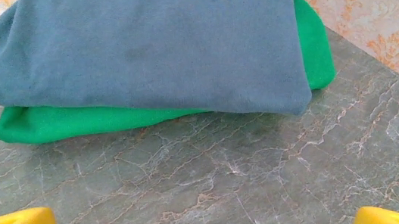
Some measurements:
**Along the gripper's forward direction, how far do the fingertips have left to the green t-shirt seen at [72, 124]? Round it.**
10 centimetres

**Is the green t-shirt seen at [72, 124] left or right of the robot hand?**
Left

